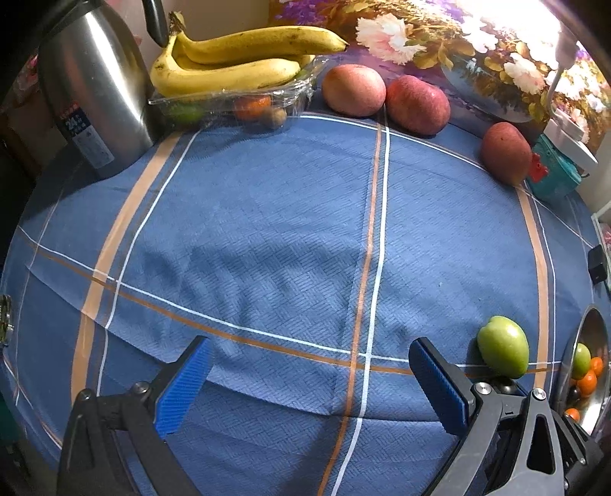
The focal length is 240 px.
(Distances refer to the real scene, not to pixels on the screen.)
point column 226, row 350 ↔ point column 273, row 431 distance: 0.061m.
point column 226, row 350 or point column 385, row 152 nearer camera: Point column 226, row 350.
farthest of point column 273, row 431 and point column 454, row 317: Point column 454, row 317.
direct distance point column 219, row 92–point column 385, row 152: 0.170m.
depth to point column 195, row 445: 0.112m.
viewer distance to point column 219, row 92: 0.159m.
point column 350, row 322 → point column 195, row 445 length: 0.140m.
